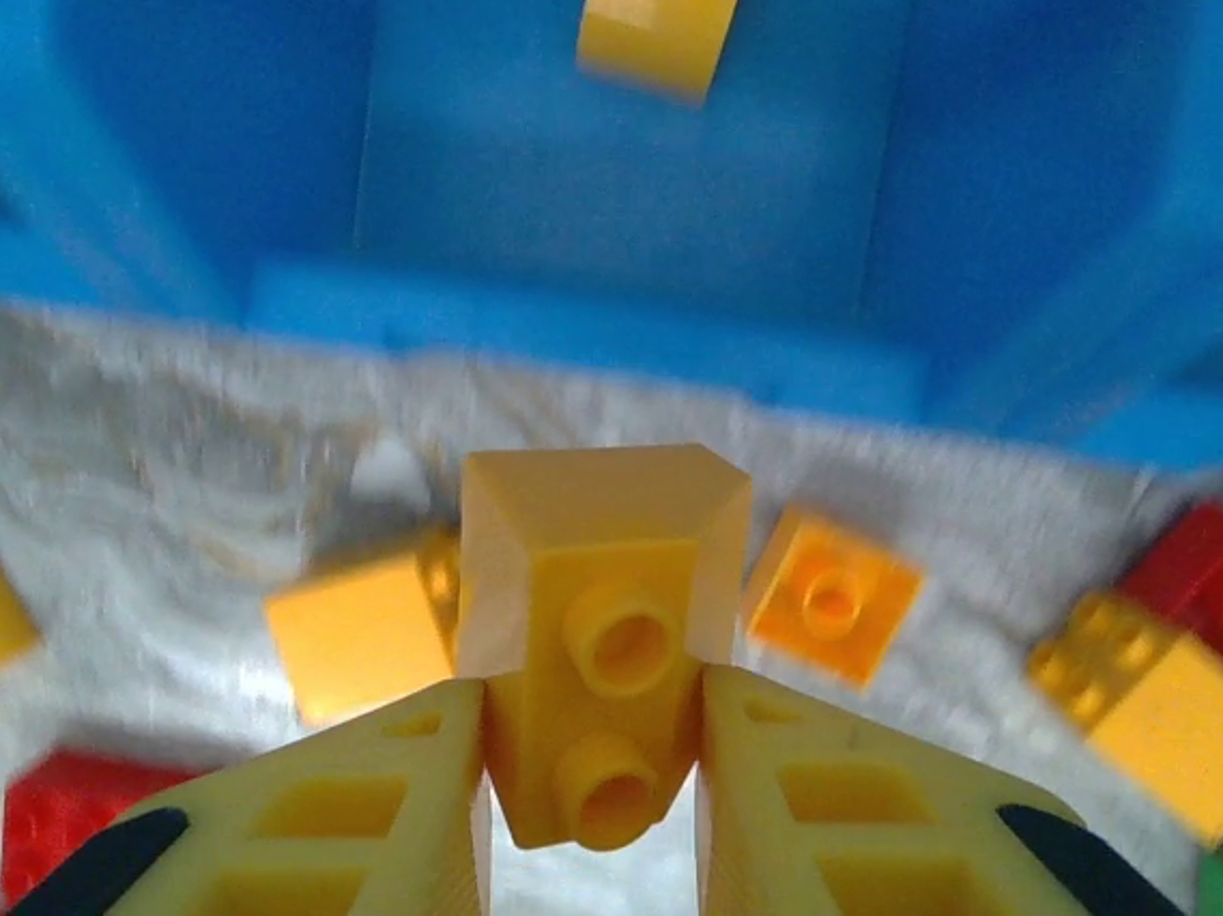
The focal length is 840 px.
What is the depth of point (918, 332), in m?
0.161
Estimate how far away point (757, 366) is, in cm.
15.5
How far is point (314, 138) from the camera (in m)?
0.177
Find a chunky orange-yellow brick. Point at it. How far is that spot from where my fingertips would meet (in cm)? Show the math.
Where the fingertips would meet: pixel (592, 718), depth ≈ 9.3 cm
Chunky orange-yellow brick: pixel (602, 555), depth ≈ 7.9 cm
Forward = object depth - fingertip depth = 7.9 - 9.3 = -1.4 cm
Right of the fingertips ≈ 0.1 cm
Down from the fingertips ≈ -2.1 cm
Distance = √(forward² + right² + down²) = √((-1.4)² + 0.1² + (-2.1)²) = 2.5 cm
